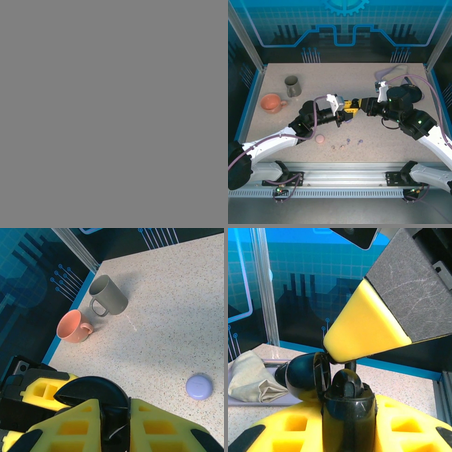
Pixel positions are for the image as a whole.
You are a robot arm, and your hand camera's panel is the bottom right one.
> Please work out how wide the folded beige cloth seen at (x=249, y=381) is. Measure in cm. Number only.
13.0
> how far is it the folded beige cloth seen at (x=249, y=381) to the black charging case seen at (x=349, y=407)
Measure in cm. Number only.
55.7
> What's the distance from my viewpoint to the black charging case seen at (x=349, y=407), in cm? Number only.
6.1
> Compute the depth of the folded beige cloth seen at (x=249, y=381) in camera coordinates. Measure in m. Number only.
0.528
